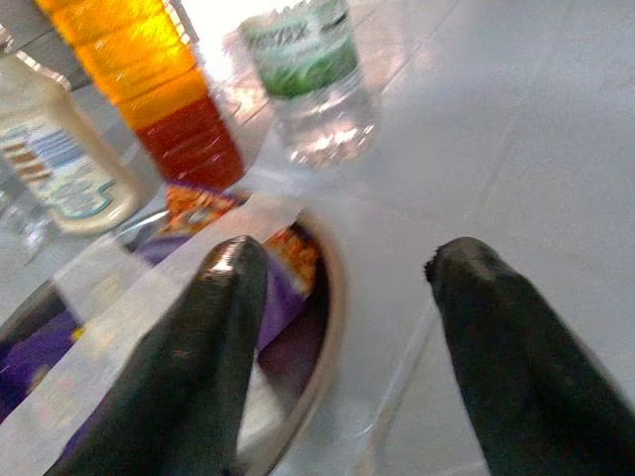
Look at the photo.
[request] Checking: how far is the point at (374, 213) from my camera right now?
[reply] around 21.7 centimetres
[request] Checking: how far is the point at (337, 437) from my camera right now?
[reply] around 13.3 centimetres
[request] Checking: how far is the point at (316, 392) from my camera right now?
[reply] around 13.3 centimetres
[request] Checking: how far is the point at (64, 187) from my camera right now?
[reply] around 24.5 centimetres
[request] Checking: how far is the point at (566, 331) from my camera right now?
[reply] around 6.4 centimetres
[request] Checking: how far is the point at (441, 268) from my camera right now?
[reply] around 9.4 centimetres
